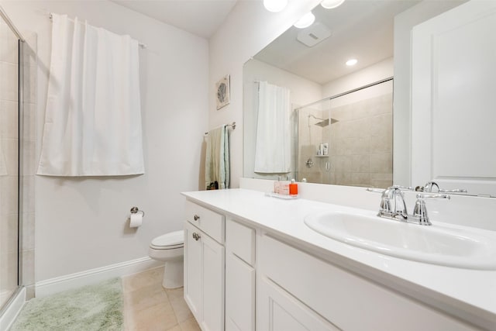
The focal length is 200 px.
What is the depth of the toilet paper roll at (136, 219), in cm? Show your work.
Opposite edges: (137, 212), (137, 227)
Physical size ≈ 13.7 cm
Size in pixels = 227 − 212 = 15 px
Depth = focal length × physical size / size in pixels = 200 × 13.7 / 15 = 182.7 cm
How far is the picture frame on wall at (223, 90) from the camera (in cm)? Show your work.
Opposite edges: (222, 77), (222, 107)
Physical size ≈ 30.5 cm
Size in pixels = 107 − 77 = 30 px
Depth = focal length × physical size / size in pixels = 200 × 30.5 / 30 = 203.3 cm
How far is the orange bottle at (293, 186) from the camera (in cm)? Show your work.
Opposite edges: (293, 179), (293, 195)
Physical size ≈ 10.1 cm
Size in pixels = 195 − 179 = 16 px
Depth = focal length × physical size / size in pixels = 200 × 10.1 / 16 = 126.2 cm
